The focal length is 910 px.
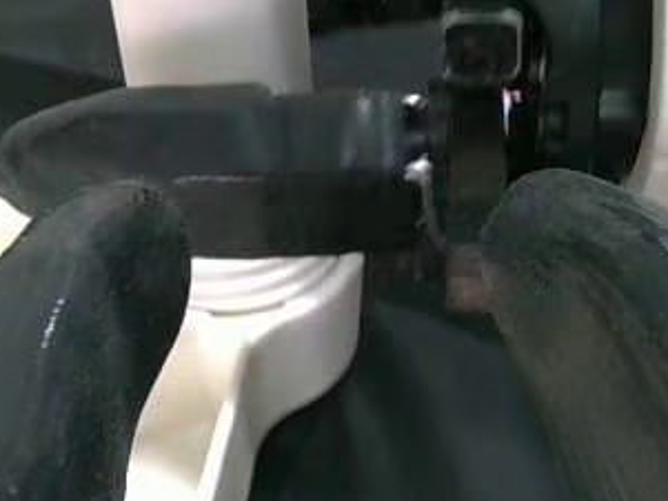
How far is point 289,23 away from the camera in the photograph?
0.16 m

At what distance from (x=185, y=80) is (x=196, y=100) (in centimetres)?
3.0

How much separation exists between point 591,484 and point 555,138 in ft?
0.23

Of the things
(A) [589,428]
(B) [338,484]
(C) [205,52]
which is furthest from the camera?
(B) [338,484]

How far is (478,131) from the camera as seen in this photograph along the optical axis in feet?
0.44

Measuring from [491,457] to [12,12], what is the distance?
242 mm

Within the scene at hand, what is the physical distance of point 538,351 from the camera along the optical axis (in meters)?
0.09

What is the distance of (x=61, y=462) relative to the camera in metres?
0.06

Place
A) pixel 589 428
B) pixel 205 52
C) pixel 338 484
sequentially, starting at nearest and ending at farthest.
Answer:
1. pixel 589 428
2. pixel 205 52
3. pixel 338 484

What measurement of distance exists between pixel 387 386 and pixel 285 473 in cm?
3.2

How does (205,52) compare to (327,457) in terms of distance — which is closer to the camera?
(205,52)

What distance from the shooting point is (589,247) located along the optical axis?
0.08 meters

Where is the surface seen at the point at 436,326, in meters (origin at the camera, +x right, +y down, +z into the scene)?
(0.025, 0.018, 0.228)

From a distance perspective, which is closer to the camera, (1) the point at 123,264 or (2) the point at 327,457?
(1) the point at 123,264

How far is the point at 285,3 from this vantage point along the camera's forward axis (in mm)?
159

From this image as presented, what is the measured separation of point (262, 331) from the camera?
0.613 ft

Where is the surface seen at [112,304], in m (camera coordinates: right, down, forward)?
(-0.019, 0.005, 0.077)

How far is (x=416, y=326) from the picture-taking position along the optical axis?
228mm

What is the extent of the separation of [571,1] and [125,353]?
0.285ft

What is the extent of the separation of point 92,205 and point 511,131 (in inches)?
2.93

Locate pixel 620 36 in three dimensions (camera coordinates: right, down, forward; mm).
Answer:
(42, -31, 133)

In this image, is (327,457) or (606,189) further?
(327,457)

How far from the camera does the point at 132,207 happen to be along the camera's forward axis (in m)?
0.09
